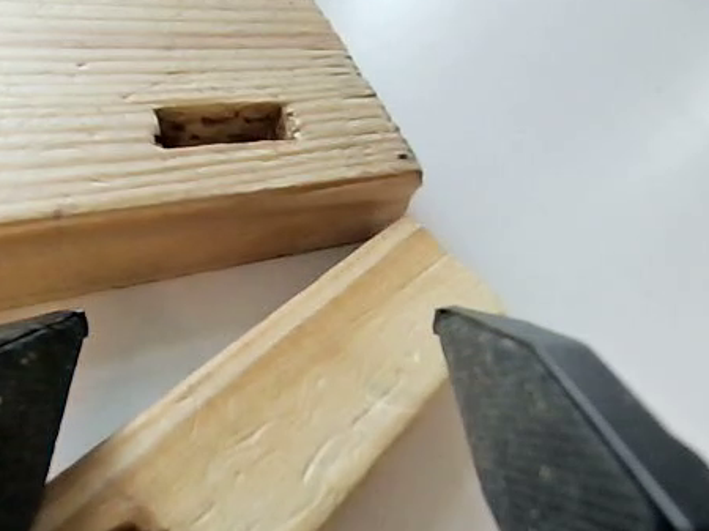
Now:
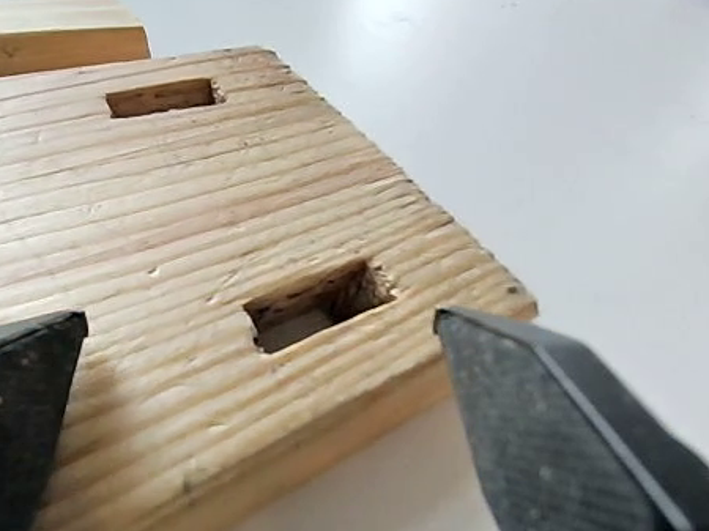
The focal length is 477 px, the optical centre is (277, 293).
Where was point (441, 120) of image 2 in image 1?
[420, 59]
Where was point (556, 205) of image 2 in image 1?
[517, 158]
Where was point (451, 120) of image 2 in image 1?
[430, 61]
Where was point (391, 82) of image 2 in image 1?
[376, 13]
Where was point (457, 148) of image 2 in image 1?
[431, 90]
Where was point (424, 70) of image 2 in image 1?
[412, 6]
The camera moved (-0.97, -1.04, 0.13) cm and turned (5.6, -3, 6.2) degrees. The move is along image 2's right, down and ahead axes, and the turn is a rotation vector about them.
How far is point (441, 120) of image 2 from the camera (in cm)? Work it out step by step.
Match in image 1: (420, 59)
Lens distortion: small
With the camera's turn undone = (420, 59) rotated by (-5.6, 3, -6.2) degrees = (418, 96)
Parallax in y = 96 - 120 = -24 px
Pixels from centre = 96 - 293 = -197 px
Depth = (focal length * move down - pixels from centre * move ahead) / parallax = (477 * (-1.04) - (-197) * 0.13) / (-24) = (-496.08 - (-25.61)) / (-24) = -470.47 / (-24) = 19.6 cm
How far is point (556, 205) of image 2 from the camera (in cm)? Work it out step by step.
Match in image 1: (517, 158)
Lens distortion: small
With the camera's turn undone = (517, 158) rotated by (-5.6, 3, -6.2) degrees = (529, 178)
Parallax in x = 529 - 556 = -27 px
Pixels from centre = 529 - 277 = 252 px
Depth = (focal length * move right - pixels from centre * move ahead) / parallax = (477 * (-0.97) - 252 * 0.13) / (-27) = (-462.69 - 32.76) / (-27) = -495.45 / (-27) = 18.3 cm
